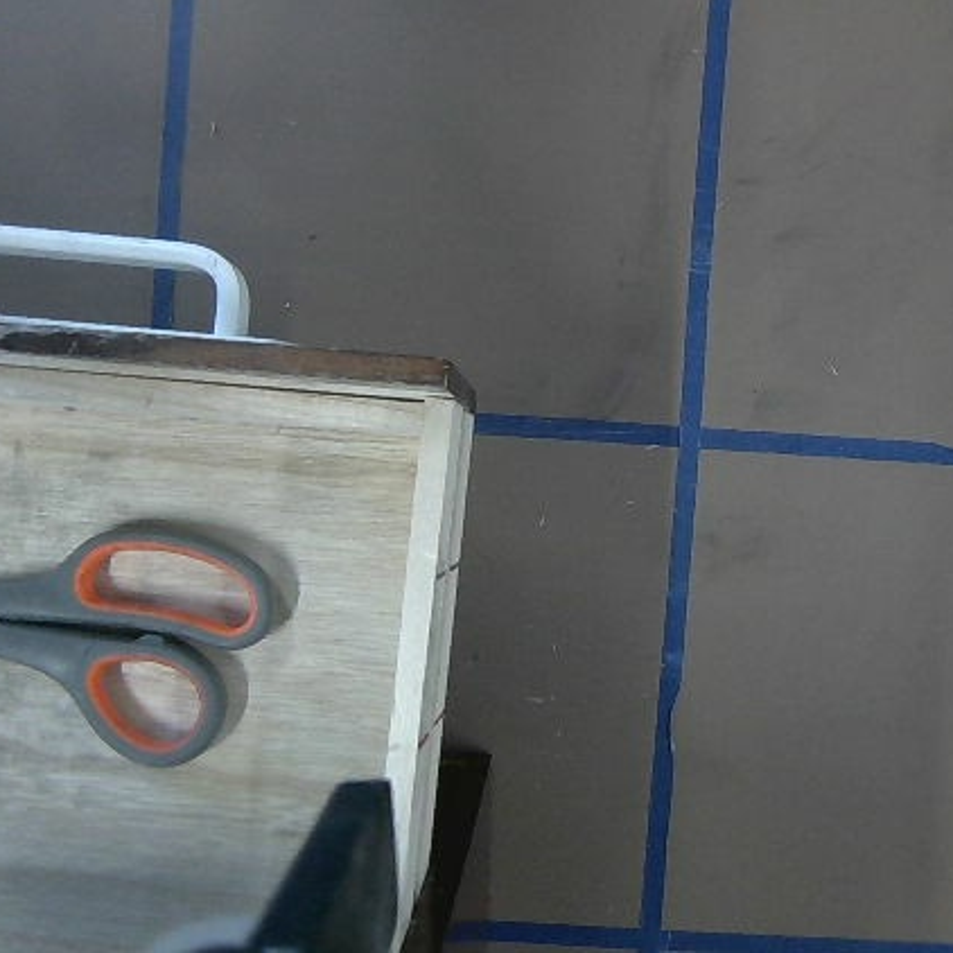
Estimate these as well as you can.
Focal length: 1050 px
Question: On which side, left or right, of the fingers is the handle at 129,254?
Answer: left

Question: If we only count the gripper's forward direction, how far is the handle at 129,254 from the fingertips? Report lengths in m.
Answer: 0.204

